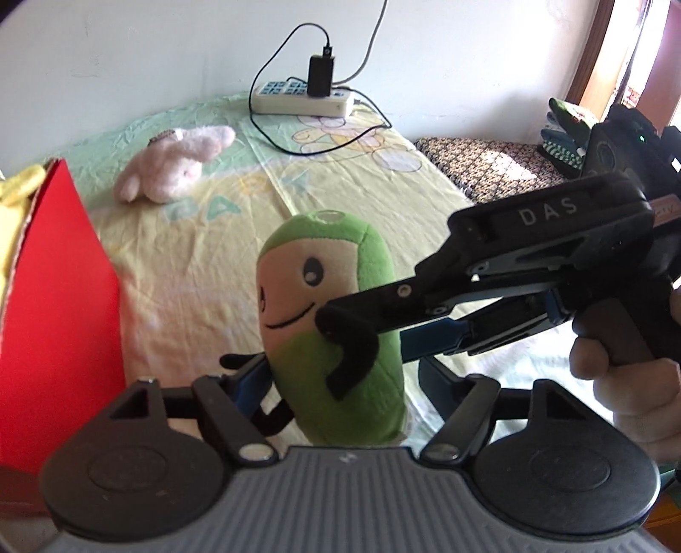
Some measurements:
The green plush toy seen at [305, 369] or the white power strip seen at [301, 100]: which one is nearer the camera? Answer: Out of the green plush toy seen at [305, 369] and the white power strip seen at [301, 100], closest to the camera is the green plush toy.
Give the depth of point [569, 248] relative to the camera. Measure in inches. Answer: The estimated depth of point [569, 248] from the camera is 3.3 inches.
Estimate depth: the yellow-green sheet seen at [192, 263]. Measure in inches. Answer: From where the picture was taken, the yellow-green sheet seen at [192, 263] is about 9.8 inches away.
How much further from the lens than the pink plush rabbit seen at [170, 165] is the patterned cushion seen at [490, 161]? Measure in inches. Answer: In this image, the patterned cushion seen at [490, 161] is behind the pink plush rabbit seen at [170, 165] by roughly 18.2 inches.
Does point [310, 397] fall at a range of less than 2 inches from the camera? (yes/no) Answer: no
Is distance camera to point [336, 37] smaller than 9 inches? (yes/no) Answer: no
